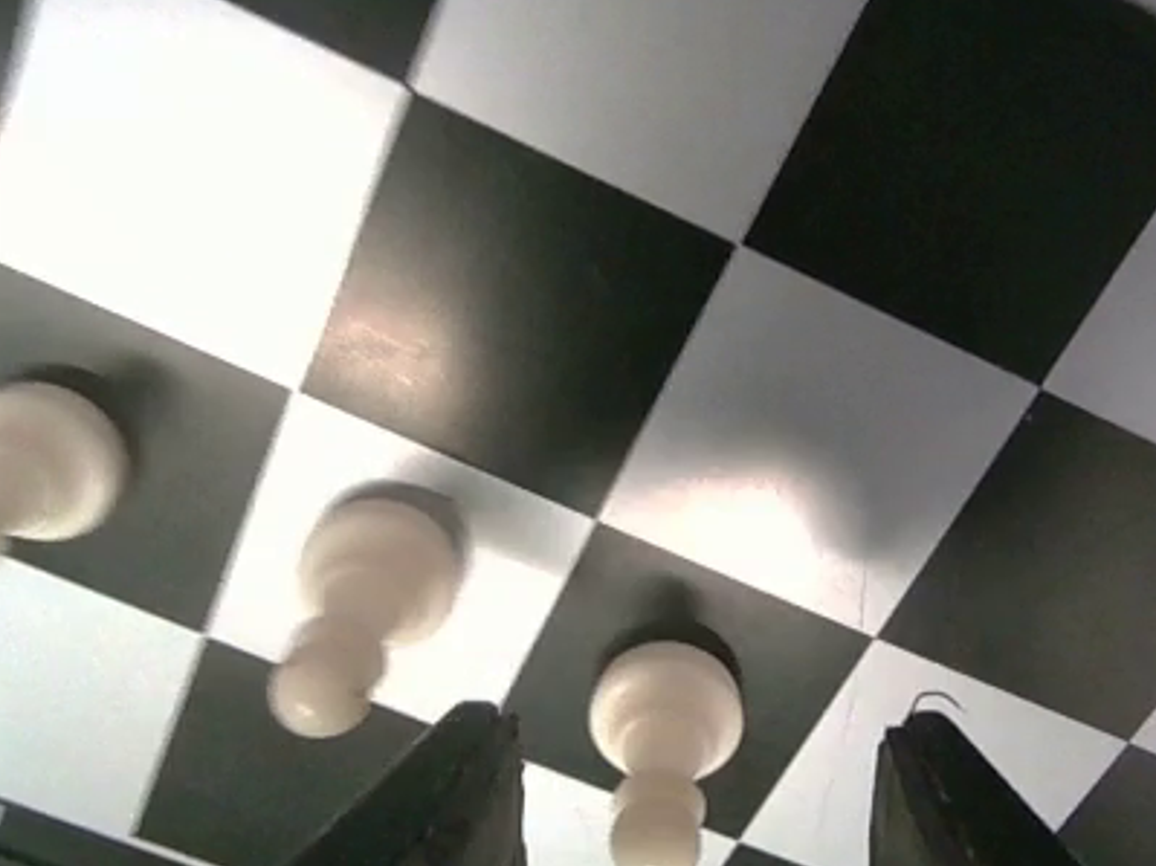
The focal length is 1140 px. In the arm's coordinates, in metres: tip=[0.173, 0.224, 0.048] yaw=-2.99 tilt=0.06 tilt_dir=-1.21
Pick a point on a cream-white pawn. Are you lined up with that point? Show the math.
Cream-white pawn: pixel (667, 719)
Going straight down, the gripper lands at: (714, 612)
Offset right in the picture ≈ -0.004 m
Offset up in the picture ≈ -0.007 m
Picture right, in the arm's axes = (cos(yaw), sin(yaw)) = (cos(-2.99), sin(-2.99)) = (-0.989, -0.151)
Picture up, in the arm's axes = (-sin(yaw), cos(yaw)) = (0.151, -0.989)
Move = offset right × picture right + offset up × picture up = -0.004 × (-0.989, -0.151) + (-0.007) × (0.151, -0.989) = (0.003, 0.008) m
Target = tip + move = (0.173, 0.224) + (0.003, 0.008) = (0.176, 0.232) m
Length of the move = √(0.003² + 0.008²) = 0.009 m
Lined up (within 0.02 m)? 0.009 < 0.02, so yes
